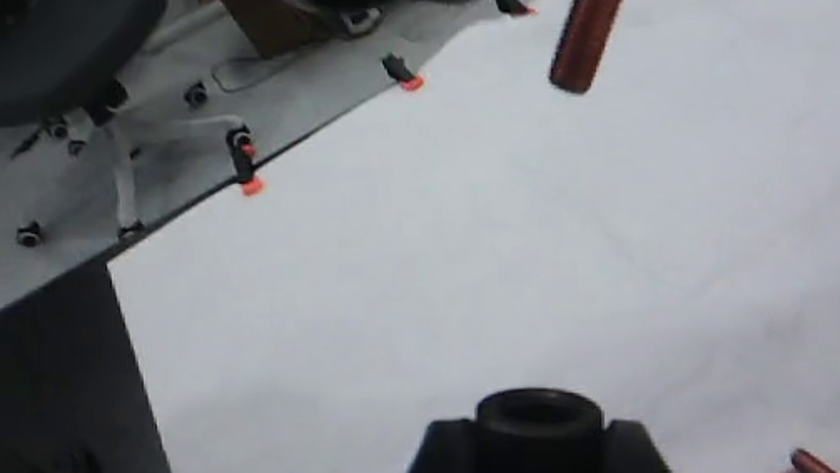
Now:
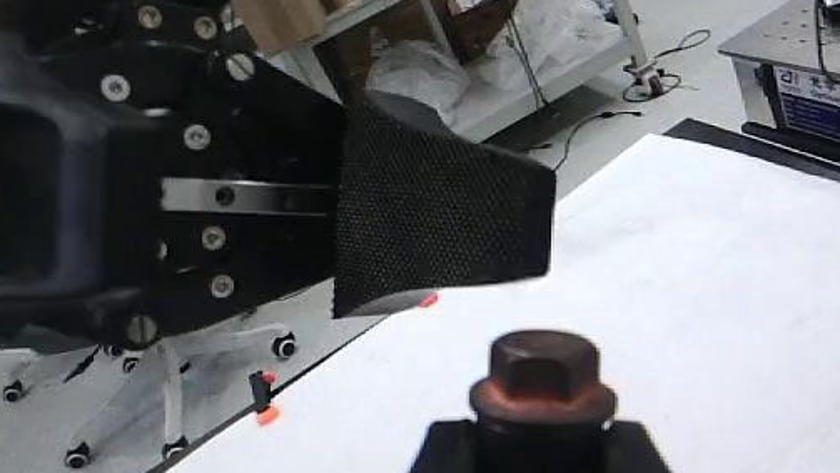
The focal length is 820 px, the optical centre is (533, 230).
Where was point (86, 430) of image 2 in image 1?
[35, 210]
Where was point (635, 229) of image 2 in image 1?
[633, 24]
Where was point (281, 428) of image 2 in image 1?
[265, 201]
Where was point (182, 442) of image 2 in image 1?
[138, 226]
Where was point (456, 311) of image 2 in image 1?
[444, 98]
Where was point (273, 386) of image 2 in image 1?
[253, 160]
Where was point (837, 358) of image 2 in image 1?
[832, 155]
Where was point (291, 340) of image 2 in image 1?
[245, 132]
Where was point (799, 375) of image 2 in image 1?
[793, 170]
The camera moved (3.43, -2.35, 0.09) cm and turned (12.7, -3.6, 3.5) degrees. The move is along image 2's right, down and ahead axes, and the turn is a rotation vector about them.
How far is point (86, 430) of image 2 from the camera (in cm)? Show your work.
Match in image 1: (35, 210)
Lens distortion: small
Corrected for the turn = (35, 210) rotated by (-12.7, 3.6, -3.5) degrees = (98, 420)
Disparity in x = 98 - 86 = 12 px
Pixels from centre = 98 - 533 = -435 px
Depth = (focal length · move right - pixels from centre · move ahead) / disparity = (820 · 3.43 - (-435) · 0.09) / 12 = (2812.6 - (-39.15)) / 12 = 2851.75 / 12 = 237.6 cm
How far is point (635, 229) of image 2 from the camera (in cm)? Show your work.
Match in image 1: (633, 24)
Lens distortion: small
Corrected for the turn = (633, 24) rotated by (-12.7, 3.6, -3.5) degrees = (675, 202)
Disparity in x = 675 - 635 = 40 px
Pixels from centre = 675 - 533 = 142 px
Depth = (focal length · move right - pixels from centre · move ahead) / disparity = (820 · 3.43 - 142 · 0.09) / 40 = (2812.6 - 12.78) / 40 = 2799.82 / 40 = 70.0 cm
